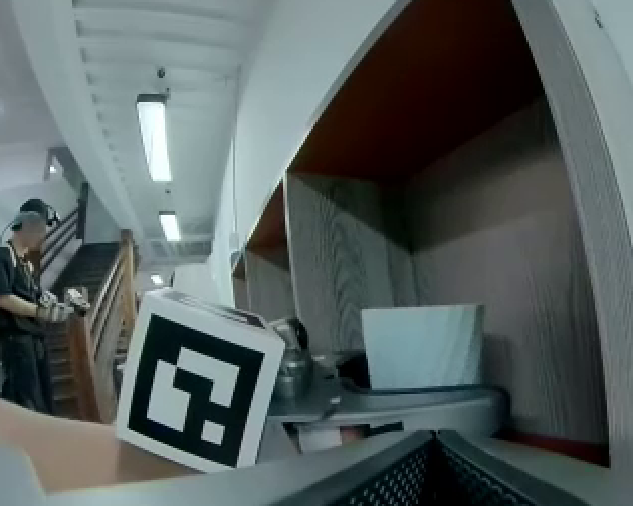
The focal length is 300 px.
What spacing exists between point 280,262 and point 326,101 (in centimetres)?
40.7

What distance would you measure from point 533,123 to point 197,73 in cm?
251.5

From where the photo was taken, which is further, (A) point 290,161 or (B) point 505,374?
(A) point 290,161

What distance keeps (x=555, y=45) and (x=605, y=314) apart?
0.256 feet

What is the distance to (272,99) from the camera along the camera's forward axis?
106.7 cm

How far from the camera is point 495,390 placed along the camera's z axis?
0.125 meters

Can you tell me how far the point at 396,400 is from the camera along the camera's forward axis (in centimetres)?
12.9

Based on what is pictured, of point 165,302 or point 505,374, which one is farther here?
point 505,374

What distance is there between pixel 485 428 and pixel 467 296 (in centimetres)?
14.7

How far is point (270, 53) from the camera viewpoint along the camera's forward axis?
1.176 m

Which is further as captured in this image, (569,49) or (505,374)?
(505,374)

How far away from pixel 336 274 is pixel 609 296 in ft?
0.834

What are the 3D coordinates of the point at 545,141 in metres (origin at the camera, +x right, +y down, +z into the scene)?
(0.156, -0.088, 0.171)

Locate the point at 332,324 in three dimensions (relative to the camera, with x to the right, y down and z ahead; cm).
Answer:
(1.3, 6.6, 28.3)

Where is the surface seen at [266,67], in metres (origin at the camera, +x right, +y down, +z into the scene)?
(-0.244, -0.744, 1.224)

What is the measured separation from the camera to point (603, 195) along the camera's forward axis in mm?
50

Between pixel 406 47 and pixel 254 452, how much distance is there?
0.702 feet

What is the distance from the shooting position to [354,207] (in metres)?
0.319

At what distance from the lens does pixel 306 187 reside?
0.306 m

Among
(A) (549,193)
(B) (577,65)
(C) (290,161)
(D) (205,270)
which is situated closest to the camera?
(B) (577,65)

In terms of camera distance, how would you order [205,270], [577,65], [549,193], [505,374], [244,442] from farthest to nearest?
[205,270] → [505,374] → [549,193] → [244,442] → [577,65]

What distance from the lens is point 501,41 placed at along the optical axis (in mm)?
135

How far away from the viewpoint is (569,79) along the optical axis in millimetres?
57
